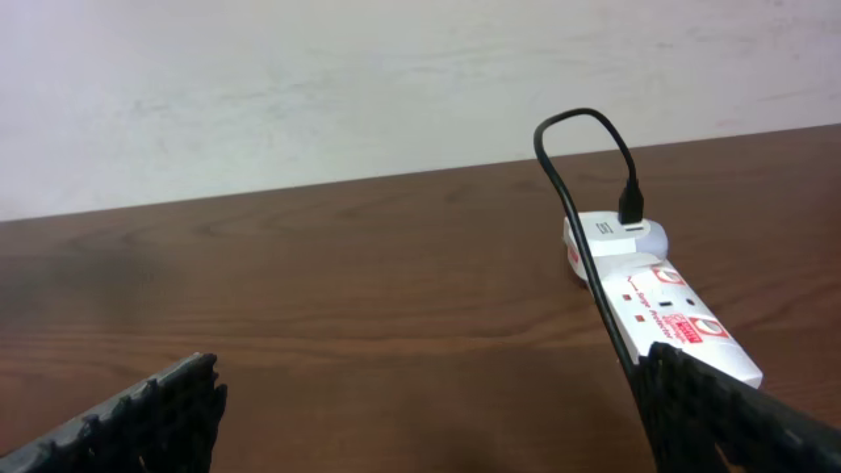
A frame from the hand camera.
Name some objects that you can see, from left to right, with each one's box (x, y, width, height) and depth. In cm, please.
black USB cable: [534, 108, 110, 272], 32.5 cm
white power strip: [565, 212, 197, 176], 30.0 cm

